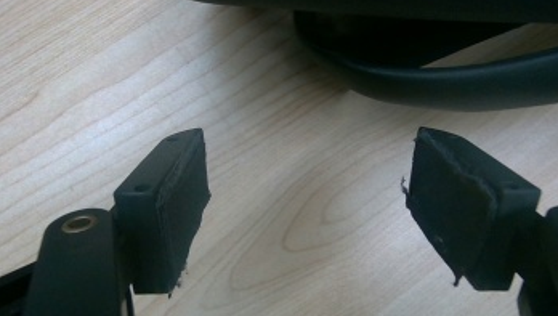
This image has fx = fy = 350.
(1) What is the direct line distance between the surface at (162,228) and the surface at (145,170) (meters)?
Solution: Approx. 0.016 meters.
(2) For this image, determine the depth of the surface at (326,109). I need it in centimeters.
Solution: Approx. 16.8 centimeters.
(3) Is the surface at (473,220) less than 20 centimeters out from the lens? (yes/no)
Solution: Yes.
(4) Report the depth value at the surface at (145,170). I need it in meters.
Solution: Approx. 0.084 meters.
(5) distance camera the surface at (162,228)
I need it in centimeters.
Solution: Approx. 7.6 centimeters.
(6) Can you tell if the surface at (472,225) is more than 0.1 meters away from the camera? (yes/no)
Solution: No.
